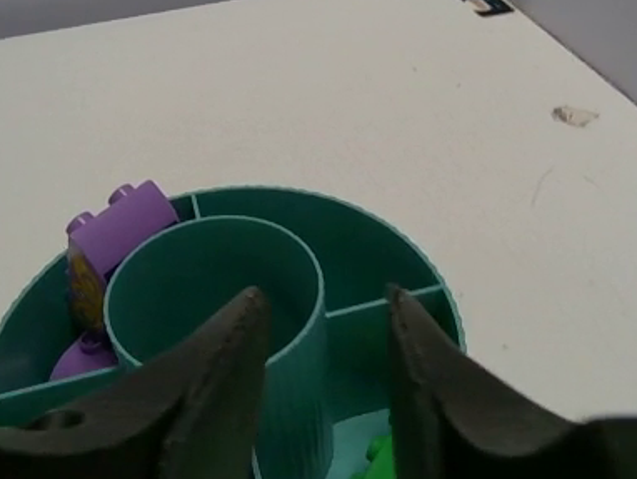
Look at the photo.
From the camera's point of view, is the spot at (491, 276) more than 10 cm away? yep
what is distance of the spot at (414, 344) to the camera 10.7 cm
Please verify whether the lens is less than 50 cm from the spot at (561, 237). yep
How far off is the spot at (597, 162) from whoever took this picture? 41.0 cm
